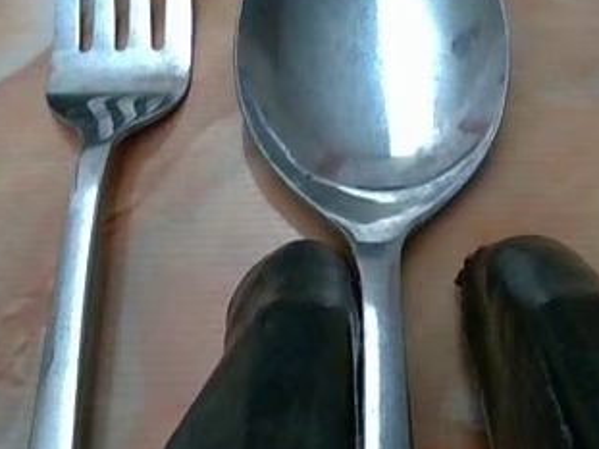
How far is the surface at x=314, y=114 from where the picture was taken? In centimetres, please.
Approx. 11.9 cm
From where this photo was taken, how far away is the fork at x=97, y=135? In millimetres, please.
Approx. 119 mm
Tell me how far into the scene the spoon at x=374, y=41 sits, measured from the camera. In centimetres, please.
Approx. 12.1 cm
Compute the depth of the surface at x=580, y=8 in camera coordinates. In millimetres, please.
Approx. 130 mm
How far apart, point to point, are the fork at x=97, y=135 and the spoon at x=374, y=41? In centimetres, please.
Approx. 4.6 cm
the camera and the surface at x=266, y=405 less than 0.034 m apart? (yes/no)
No
